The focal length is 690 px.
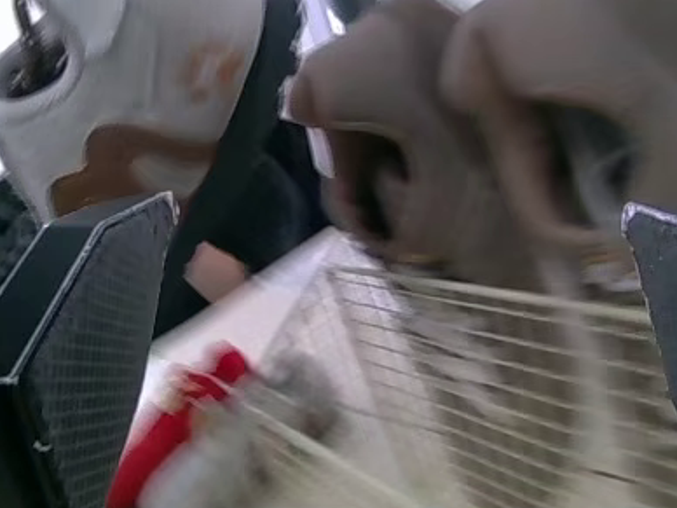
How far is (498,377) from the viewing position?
0.282 m

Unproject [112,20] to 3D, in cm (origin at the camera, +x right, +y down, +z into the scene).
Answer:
(-6.0, -6.2, 17.7)

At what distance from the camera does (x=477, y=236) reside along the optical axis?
0.819 ft

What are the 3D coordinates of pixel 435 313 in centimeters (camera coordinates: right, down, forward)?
(4.0, 2.4, 28.7)

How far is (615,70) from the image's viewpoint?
0.166 m

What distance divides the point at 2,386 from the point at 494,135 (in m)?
0.177

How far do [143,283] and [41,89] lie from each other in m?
0.128

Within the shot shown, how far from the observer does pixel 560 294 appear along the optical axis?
233mm

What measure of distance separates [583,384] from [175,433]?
356mm

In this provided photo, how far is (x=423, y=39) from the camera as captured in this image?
22.6 cm

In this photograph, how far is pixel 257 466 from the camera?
0.475 metres

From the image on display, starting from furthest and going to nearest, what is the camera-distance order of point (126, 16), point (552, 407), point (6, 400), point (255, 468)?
point (255, 468)
point (552, 407)
point (126, 16)
point (6, 400)

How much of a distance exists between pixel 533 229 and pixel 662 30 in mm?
75

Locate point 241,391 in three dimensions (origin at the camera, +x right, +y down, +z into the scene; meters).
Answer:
(-0.070, 0.098, 0.504)

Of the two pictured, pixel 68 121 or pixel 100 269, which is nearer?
pixel 100 269

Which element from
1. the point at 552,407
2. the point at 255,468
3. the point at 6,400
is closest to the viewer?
the point at 6,400

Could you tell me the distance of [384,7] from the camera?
22.7cm

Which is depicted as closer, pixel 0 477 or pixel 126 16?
pixel 0 477

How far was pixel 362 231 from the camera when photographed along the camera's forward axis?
28.1 cm

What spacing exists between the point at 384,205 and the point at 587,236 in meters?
0.094

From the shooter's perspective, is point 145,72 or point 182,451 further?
point 182,451

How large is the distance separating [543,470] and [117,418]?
0.834 ft

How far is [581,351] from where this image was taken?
0.240m
